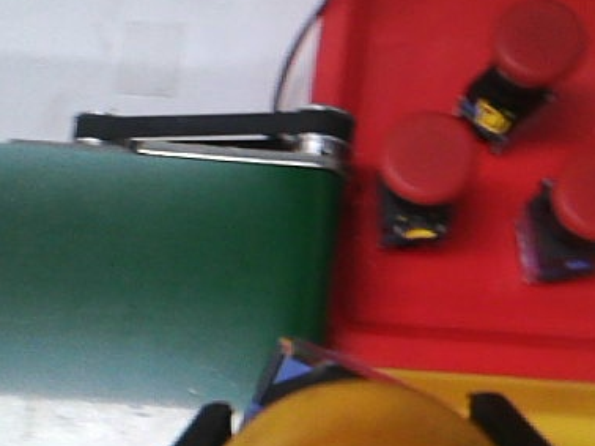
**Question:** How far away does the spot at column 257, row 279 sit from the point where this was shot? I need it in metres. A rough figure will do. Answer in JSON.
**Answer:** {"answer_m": 0.29}

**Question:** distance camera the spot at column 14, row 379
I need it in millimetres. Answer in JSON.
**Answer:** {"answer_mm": 277}

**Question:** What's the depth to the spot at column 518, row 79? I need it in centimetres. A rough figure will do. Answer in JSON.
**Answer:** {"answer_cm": 31}

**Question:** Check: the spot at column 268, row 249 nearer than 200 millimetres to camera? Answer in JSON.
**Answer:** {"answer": false}

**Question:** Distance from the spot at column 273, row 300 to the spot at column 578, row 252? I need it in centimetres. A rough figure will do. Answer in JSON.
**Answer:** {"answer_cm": 13}

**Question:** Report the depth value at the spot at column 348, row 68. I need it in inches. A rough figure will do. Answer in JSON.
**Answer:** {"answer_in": 14}

